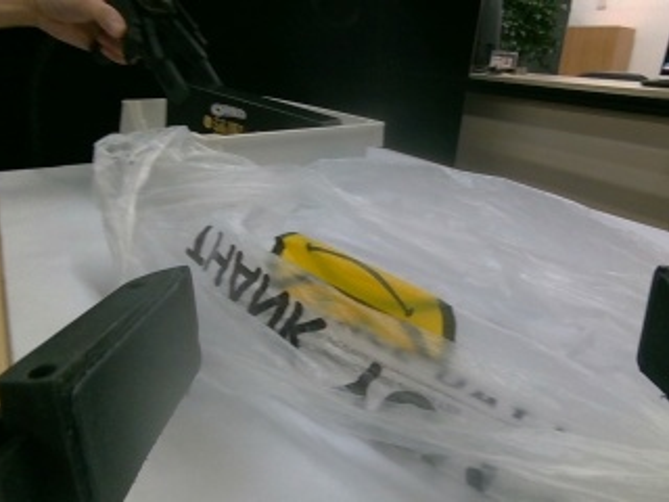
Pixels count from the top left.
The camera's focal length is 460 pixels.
Tell me the distance between the camera and the bag located at (x=373, y=304). Give it in centimeters. Not visible? Then just say "missing".
Answer: 22.5
Pixel (x=360, y=47) further away than pixel (x=463, y=76)?
Answer: Nope.
Please determine whether pixel (x=241, y=153) is closer to the camera than pixel (x=318, y=36).
Answer: Yep.
